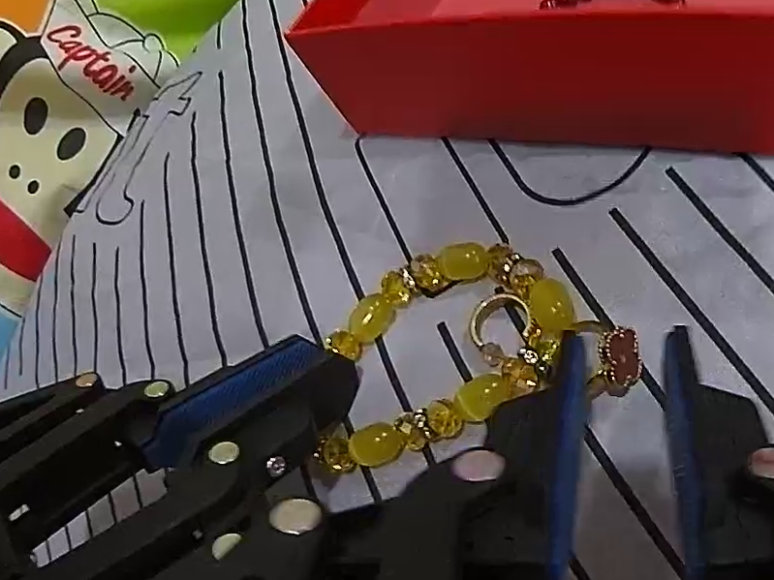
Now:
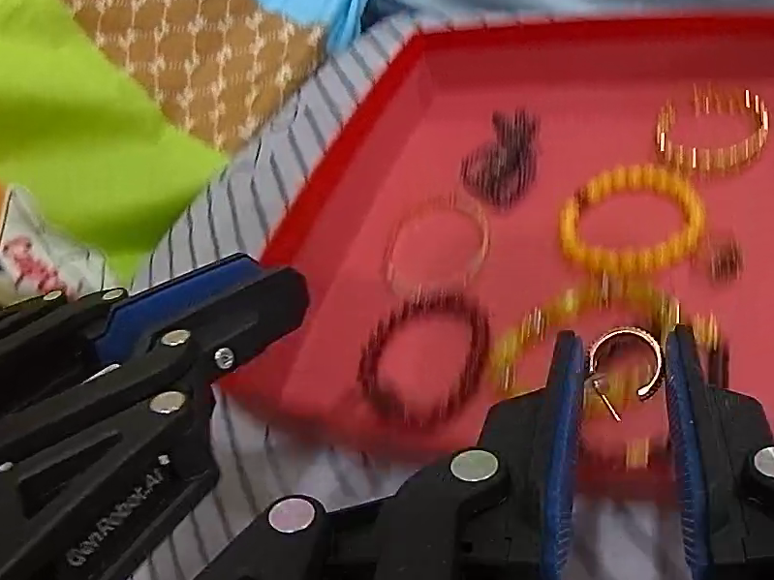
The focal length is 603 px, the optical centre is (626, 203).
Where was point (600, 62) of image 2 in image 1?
out of view
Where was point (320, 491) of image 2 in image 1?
[429, 192]
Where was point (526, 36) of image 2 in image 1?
out of view
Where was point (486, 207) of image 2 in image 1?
out of view
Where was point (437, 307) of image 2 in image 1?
out of view
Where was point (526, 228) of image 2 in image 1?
out of view
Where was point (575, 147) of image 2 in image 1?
out of view
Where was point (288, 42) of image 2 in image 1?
out of view
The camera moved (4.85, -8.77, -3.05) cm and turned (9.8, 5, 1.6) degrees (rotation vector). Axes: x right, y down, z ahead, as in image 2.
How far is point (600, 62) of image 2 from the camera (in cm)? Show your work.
In image 1: out of view, so can't triangulate
Depth ≈ 33.8 cm
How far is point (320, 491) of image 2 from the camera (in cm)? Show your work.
In image 1: (429, 192)
Lens distortion: too large to triangulate
Depth ≈ 20.0 cm
